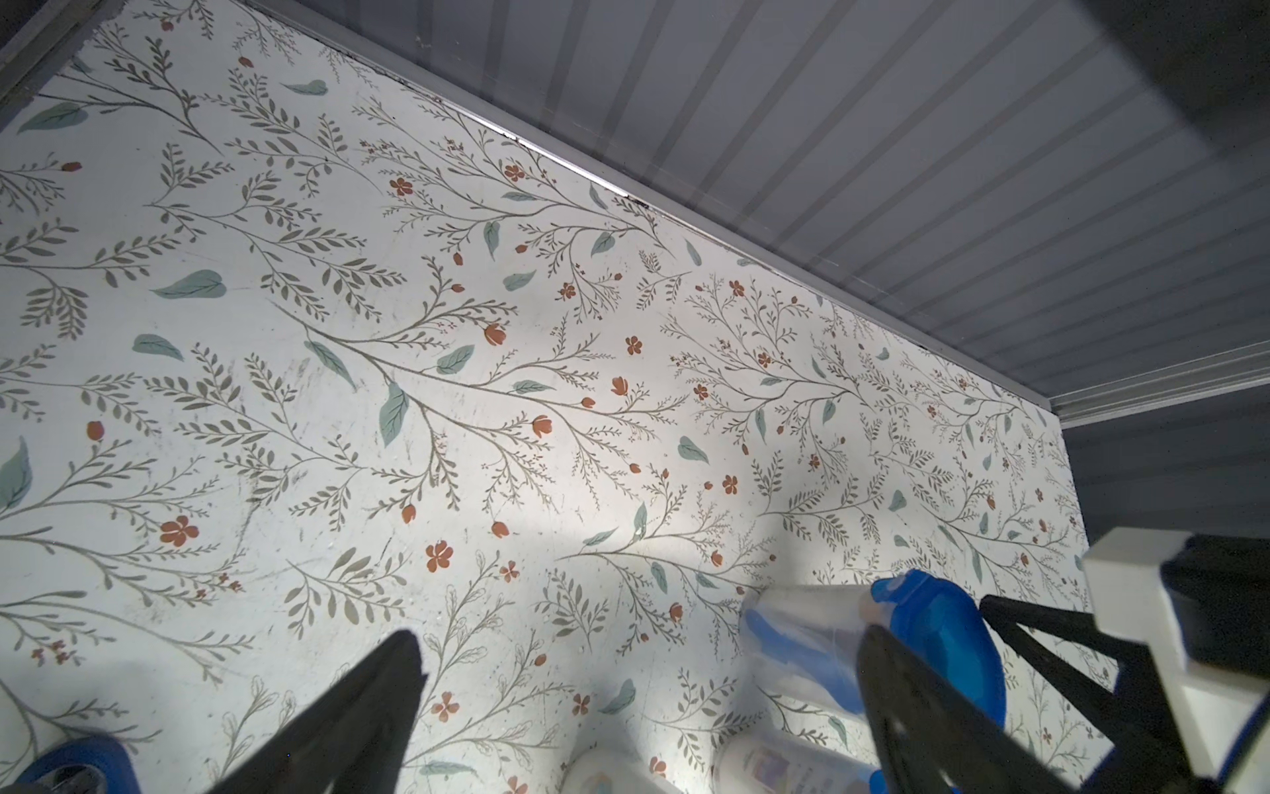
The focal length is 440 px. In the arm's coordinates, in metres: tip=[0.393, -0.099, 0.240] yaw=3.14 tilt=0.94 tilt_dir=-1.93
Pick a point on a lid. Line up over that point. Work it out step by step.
Lid: at (936, 624)
Going straight down, the gripper lands at: (480, 611)
Gap right in the picture ≈ 0.208 m
Gap up in the picture ≈ -0.005 m
Picture right, in the arm's axes = (cos(yaw), sin(yaw)) = (cos(3.14), sin(3.14)) = (-1.000, 0.002)
Picture up, in the arm's axes = (-sin(yaw), cos(yaw)) = (-0.002, -1.000)
Move = gap right · picture right + gap up · picture up = 0.208 · (-1.000, 0.002) + (-0.005) · (-0.002, -1.000) = (-0.208, 0.005) m
New position = tip + move = (0.393, -0.099) + (-0.208, 0.005) = (0.185, -0.094) m
Length of the move = √((-0.208)² + 0.005²) = 0.208 m
Lined up before the move (within 0.02 m)? 0.208 ≥ 0.02, so no
